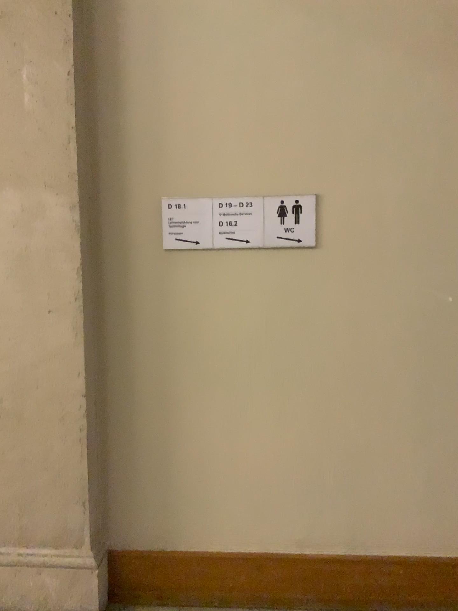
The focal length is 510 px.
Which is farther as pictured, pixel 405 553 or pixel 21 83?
pixel 405 553

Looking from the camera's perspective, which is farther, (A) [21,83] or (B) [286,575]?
(B) [286,575]

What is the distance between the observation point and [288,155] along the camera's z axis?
206 centimetres

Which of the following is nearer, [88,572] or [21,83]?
[21,83]

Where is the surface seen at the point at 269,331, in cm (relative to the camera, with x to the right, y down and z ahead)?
(17, 14, 213)

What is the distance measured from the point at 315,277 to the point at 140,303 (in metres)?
0.74

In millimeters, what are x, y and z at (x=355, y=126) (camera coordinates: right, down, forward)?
(510, -689, 2027)

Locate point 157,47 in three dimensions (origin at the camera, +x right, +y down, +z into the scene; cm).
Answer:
(-29, -102, 206)

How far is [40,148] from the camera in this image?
1.98m

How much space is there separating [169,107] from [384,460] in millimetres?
1722

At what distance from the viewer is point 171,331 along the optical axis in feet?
7.08

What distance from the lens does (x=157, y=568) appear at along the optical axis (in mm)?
2213

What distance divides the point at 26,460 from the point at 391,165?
75.8 inches

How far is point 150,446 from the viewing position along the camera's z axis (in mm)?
2205

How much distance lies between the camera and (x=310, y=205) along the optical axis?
2068 millimetres

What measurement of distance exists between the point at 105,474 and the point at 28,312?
79 centimetres

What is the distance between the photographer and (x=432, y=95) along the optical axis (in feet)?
6.55

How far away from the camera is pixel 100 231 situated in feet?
7.00

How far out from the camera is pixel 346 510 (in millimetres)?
2166

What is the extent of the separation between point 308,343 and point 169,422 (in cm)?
69

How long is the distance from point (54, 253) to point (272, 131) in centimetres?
100
